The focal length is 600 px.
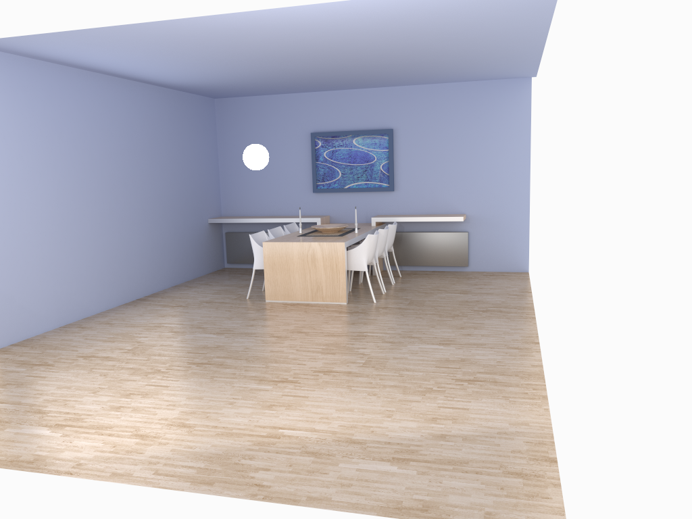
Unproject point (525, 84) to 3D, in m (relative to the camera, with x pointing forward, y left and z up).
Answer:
(8.20, -2.46, 2.40)

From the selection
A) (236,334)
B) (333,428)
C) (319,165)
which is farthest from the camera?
(319,165)

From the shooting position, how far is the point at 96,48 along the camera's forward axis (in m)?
5.51

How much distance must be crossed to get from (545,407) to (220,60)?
466 centimetres

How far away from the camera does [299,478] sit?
9.93 feet

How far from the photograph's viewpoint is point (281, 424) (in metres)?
3.67

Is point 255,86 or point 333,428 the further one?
point 255,86

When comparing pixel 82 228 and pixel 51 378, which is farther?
pixel 82 228

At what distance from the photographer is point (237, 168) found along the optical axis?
31.2 feet

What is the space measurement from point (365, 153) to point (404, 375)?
501 centimetres

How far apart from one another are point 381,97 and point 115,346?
524 cm

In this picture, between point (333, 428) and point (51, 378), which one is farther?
point (51, 378)

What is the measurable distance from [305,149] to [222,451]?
21.2 feet

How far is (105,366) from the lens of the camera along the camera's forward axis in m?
4.90

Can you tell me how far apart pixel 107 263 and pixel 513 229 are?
17.8ft

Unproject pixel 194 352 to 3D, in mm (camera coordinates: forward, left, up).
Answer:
(5213, 1320, -808)

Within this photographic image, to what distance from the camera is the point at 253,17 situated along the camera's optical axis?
4.55 meters

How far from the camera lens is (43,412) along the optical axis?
3974 mm

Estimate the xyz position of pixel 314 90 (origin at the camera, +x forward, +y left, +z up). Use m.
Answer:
(8.87, 0.47, 2.50)

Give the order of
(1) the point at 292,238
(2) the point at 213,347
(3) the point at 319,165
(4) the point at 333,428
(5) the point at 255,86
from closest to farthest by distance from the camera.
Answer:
1. (4) the point at 333,428
2. (2) the point at 213,347
3. (1) the point at 292,238
4. (5) the point at 255,86
5. (3) the point at 319,165

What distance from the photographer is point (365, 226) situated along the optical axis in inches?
336

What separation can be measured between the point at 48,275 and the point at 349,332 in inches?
123

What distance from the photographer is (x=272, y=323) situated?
6.13 metres
